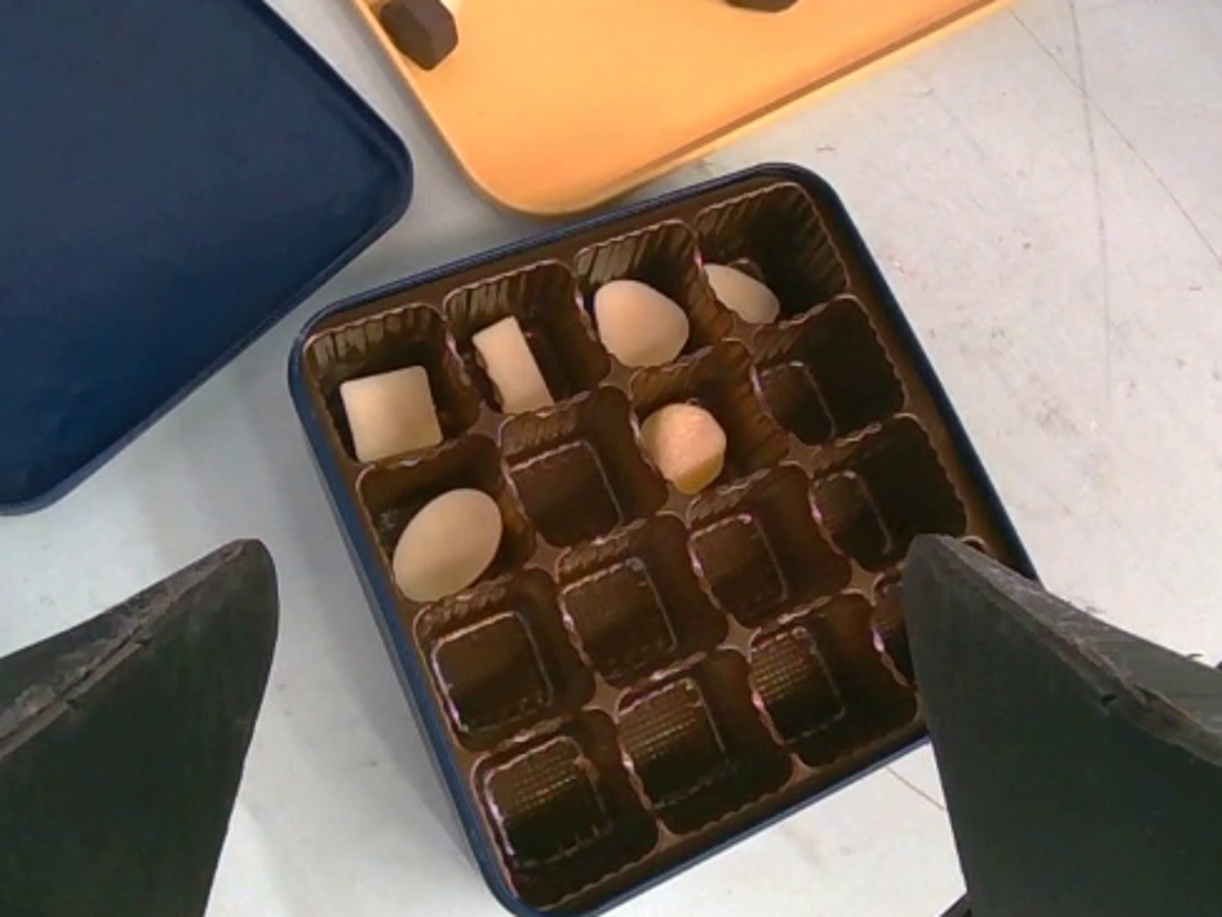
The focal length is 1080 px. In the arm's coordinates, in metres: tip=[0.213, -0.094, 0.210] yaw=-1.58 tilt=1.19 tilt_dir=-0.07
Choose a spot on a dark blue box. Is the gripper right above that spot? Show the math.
Dark blue box: pixel (349, 502)
Where the gripper would land: (490, 671)
Error right in the picture ≈ -0.043 m
Error up in the picture ≈ 0.043 m
Picture right, in the arm's axes = (cos(yaw), sin(yaw)) = (cos(-1.58), sin(-1.58)) = (-0.009, -1.000)
Picture up, in the arm's axes = (-sin(yaw), cos(yaw)) = (1.000, -0.009)
Move = error right × picture right + error up × picture up = -0.043 × (-0.009, -1.000) + 0.043 × (1.000, -0.009) = (0.043, 0.043) m
New position = tip + move = (0.213, -0.094) + (0.043, 0.043) = (0.256, -0.051) m
Distance to move = √(0.043² + 0.043²) = 0.061 m
Lined up (within 0.02 m)? 0.061 ≥ 0.02, so no
